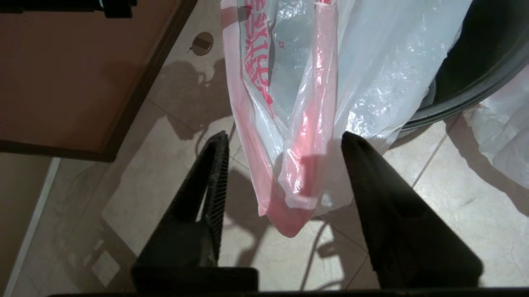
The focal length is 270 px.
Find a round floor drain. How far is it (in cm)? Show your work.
Pixel: (202, 42)
Opposite edges: (195, 54), (209, 33)
Size in pixels = sqrt((209 - 195)^2 + (54 - 33)^2) = 25 px
Actual size ≈ 5.7 cm
Depth = focal length * actual size / size in pixels = 270 * 5.7 / 25 = 61.6 cm
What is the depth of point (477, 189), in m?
0.38
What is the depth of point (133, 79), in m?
0.62
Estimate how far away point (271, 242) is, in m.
0.49
